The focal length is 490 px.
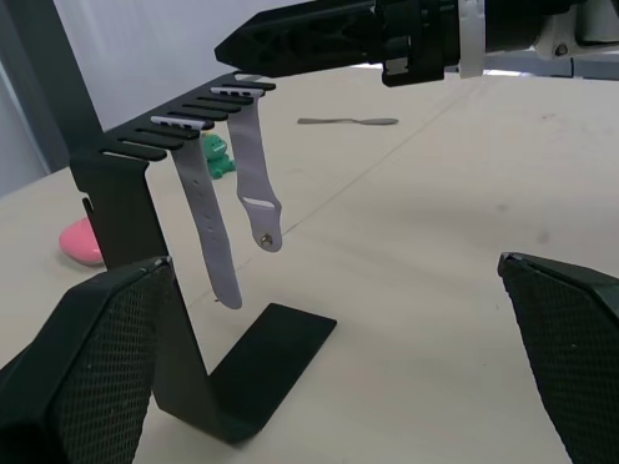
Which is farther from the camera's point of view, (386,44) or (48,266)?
(48,266)

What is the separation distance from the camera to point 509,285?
0.319 feet

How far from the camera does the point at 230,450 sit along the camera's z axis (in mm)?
269

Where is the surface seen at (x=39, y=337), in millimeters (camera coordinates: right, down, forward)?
(-37, 14, 65)

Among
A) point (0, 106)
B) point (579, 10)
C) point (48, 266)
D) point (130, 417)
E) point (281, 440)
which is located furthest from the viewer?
point (0, 106)

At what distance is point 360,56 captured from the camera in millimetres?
230

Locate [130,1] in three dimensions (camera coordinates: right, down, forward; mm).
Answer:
(-341, -437, 907)

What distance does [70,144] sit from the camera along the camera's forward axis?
0.791 meters

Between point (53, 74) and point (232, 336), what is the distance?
2.026ft

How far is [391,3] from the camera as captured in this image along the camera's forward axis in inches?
8.48

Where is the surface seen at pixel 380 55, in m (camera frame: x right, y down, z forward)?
(0.032, -0.082, 0.227)

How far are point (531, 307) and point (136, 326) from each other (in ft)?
0.232

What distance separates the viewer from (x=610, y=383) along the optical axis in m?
0.070

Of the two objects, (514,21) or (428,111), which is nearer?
(514,21)

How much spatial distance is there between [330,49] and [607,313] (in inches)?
7.49

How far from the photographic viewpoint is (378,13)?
0.216 metres

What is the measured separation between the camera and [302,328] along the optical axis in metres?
0.339

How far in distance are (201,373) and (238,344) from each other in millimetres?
100

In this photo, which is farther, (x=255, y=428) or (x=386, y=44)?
(x=255, y=428)

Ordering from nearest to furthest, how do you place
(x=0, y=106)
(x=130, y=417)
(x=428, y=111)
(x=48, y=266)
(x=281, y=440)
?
(x=130, y=417), (x=281, y=440), (x=48, y=266), (x=428, y=111), (x=0, y=106)

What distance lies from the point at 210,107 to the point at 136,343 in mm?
165

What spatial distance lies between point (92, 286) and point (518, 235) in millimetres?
373

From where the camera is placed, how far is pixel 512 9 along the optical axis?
8.31 inches
